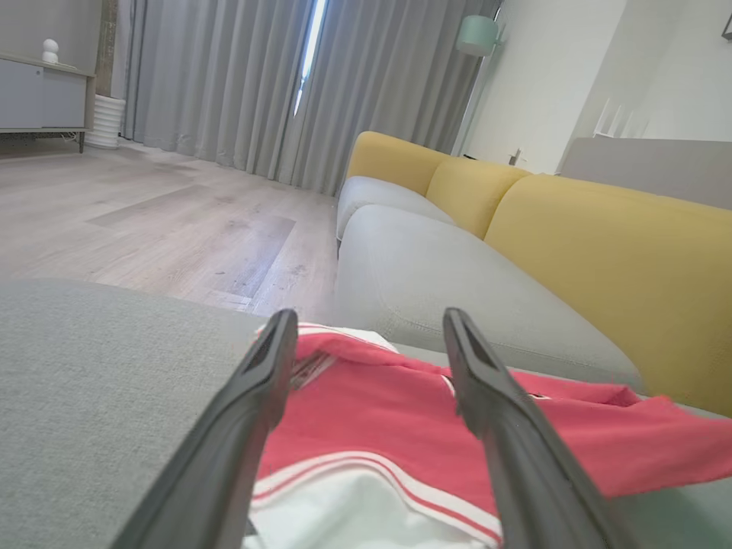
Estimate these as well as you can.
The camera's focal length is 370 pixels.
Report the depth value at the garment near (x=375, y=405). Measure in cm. The garment near (x=375, y=405) sits about 24.7 centimetres away.
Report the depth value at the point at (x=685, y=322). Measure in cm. The point at (x=685, y=322) sits about 69.1 centimetres away.
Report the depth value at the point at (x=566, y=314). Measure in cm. The point at (x=566, y=314) sits about 81.6 centimetres away.
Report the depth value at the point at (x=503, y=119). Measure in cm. The point at (x=503, y=119) sits about 260.5 centimetres away.
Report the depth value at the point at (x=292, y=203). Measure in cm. The point at (x=292, y=203) sits about 280.0 centimetres away.
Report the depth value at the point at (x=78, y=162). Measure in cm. The point at (x=78, y=162) sits about 217.4 centimetres away.
